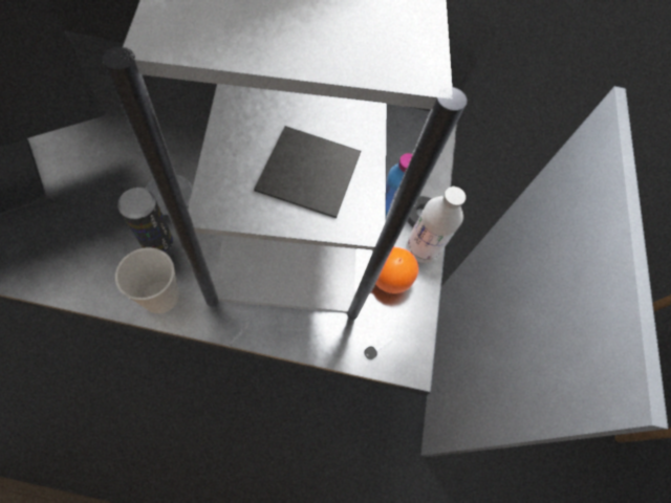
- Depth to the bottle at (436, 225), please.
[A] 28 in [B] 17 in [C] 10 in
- A
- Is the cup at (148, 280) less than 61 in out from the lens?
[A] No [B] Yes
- B
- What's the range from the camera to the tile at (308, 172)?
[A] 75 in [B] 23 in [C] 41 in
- B
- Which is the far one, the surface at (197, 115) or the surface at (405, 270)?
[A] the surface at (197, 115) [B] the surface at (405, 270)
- A
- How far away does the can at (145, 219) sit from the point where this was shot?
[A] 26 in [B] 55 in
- A
